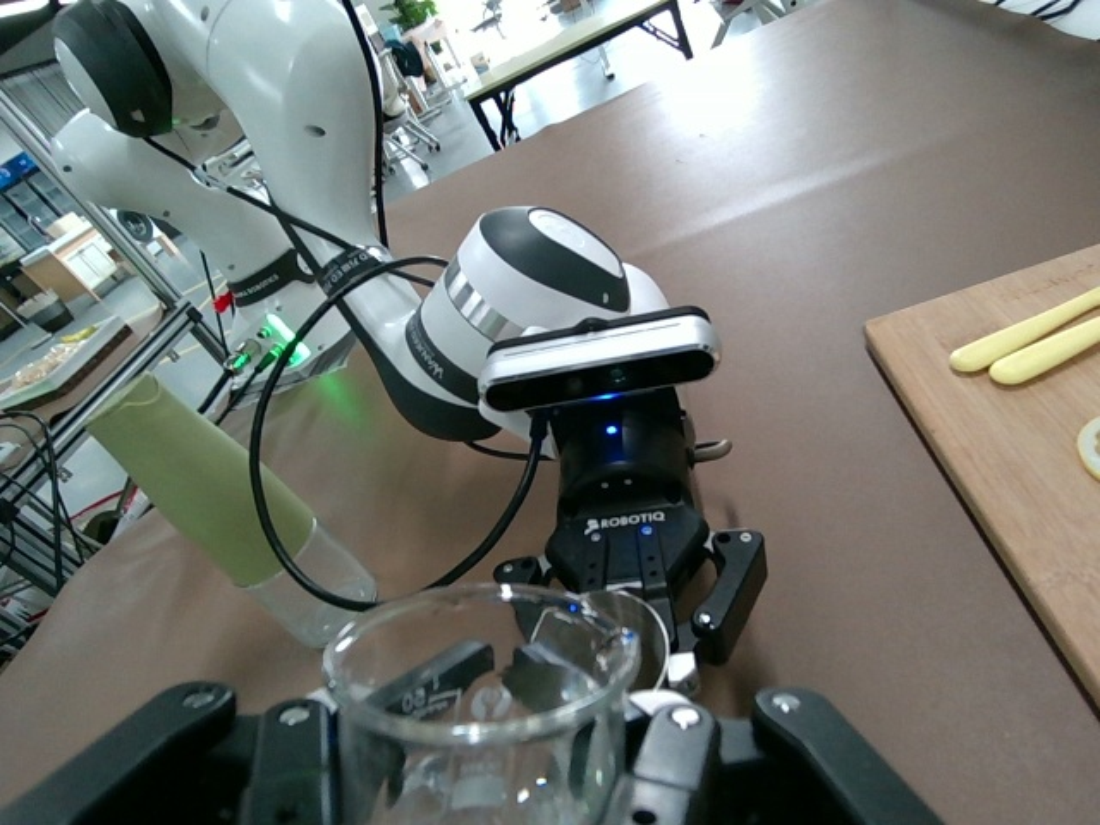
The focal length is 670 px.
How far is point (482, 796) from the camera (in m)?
0.100
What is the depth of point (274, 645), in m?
0.533
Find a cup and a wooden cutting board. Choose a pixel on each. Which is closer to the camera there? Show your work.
Cup: at (478, 695), depth ≈ 13.6 cm
Wooden cutting board: at (1002, 442), depth ≈ 36.5 cm
Comparison: 13.6 < 36.5
Closer: cup
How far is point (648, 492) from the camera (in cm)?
30.5
